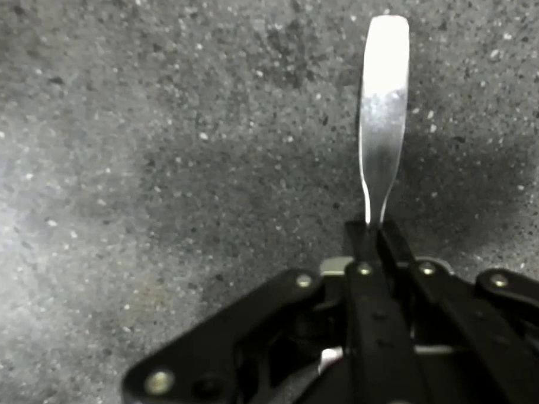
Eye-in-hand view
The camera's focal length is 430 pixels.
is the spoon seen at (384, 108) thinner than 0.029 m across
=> yep
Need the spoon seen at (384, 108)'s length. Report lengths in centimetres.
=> 7.5 cm
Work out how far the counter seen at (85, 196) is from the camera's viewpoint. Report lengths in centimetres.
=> 17.5 cm
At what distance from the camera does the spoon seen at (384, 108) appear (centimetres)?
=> 15.4 cm
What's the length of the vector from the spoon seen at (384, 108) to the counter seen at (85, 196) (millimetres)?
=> 122 mm
